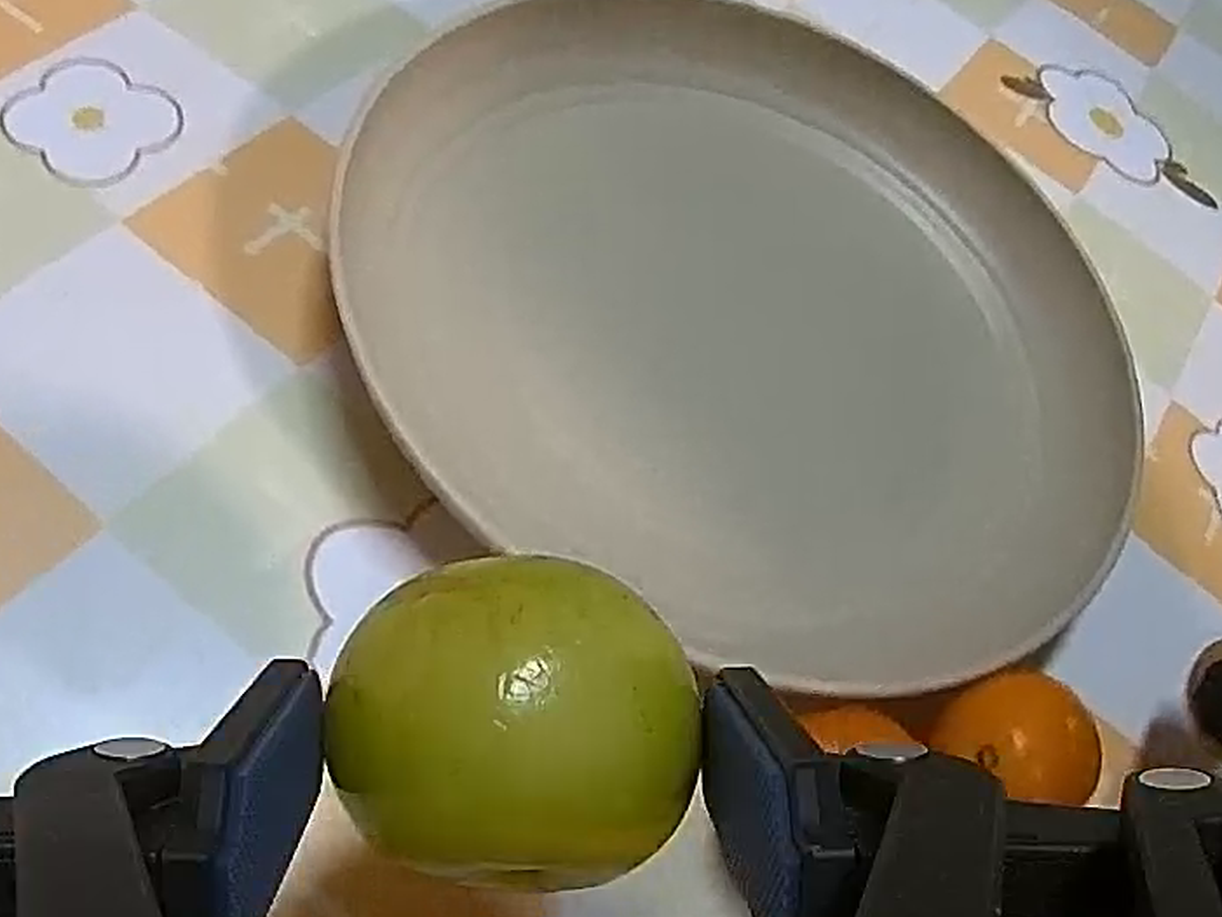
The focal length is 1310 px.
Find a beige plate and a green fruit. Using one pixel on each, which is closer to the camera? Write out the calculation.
Beige plate: at (691, 297), depth ≈ 30.3 cm
Green fruit: at (508, 705), depth ≈ 14.0 cm
Compare the depths: 14.0 < 30.3
Closer to the camera: green fruit
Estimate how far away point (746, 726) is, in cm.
12.8
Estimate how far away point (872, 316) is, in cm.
31.6
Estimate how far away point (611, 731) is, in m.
0.140
